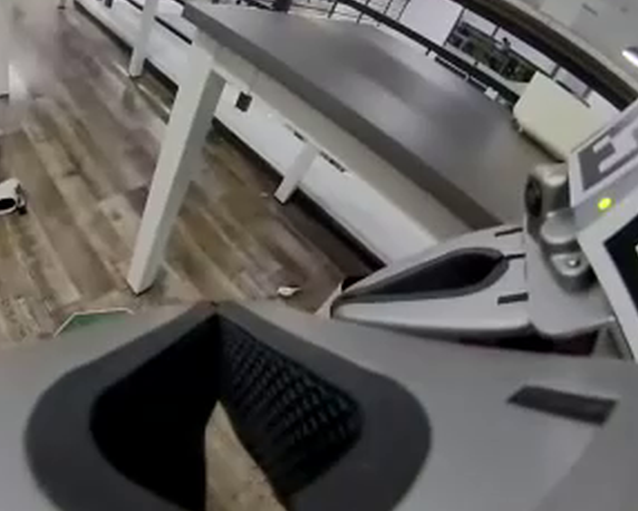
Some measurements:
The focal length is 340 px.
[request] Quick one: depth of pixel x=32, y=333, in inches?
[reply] 24.0 inches
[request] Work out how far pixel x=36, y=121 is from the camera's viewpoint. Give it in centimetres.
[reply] 85.8 centimetres
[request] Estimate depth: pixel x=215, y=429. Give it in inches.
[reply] 29.5 inches
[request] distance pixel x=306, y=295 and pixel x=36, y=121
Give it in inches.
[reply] 44.9 inches
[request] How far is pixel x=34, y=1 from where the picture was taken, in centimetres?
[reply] 120.6 centimetres
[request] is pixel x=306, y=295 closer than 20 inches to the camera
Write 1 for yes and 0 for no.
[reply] 0
